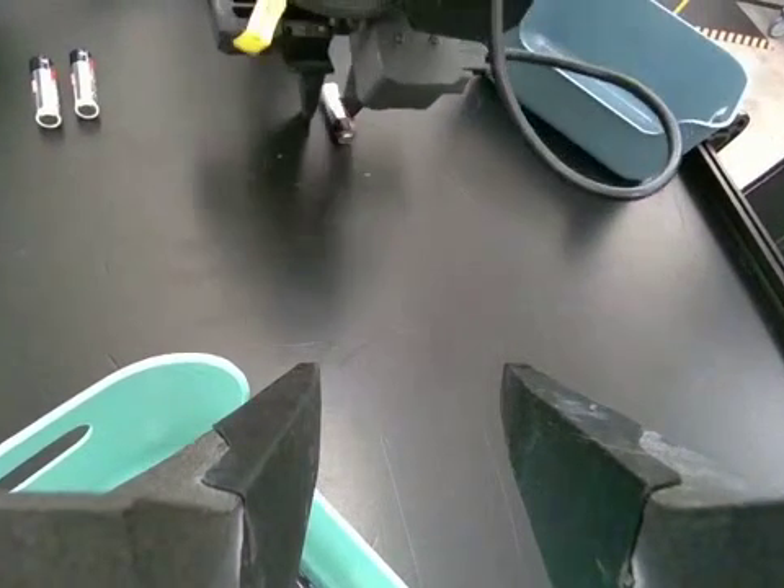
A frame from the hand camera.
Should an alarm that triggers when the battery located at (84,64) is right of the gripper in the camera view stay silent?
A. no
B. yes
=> B. yes
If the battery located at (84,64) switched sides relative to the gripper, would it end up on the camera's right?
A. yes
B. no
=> A. yes
